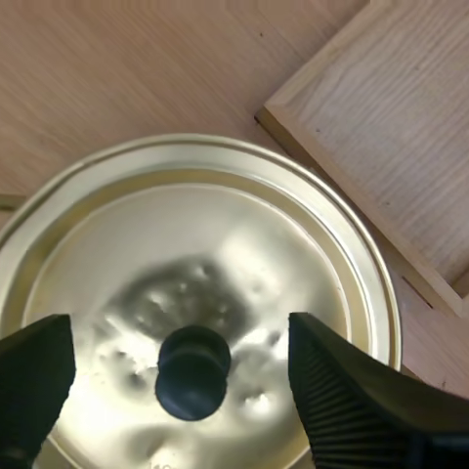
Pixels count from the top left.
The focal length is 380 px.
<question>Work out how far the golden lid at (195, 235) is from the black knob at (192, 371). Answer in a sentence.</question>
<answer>Between the golden lid and the black knob, the distance is 2.1 inches.</answer>
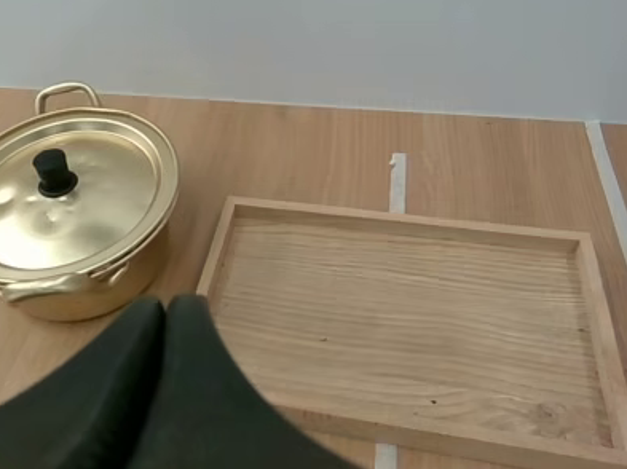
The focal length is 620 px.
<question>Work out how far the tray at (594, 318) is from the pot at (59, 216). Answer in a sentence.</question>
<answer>Between the tray and the pot, the distance is 13.8 inches.</answer>
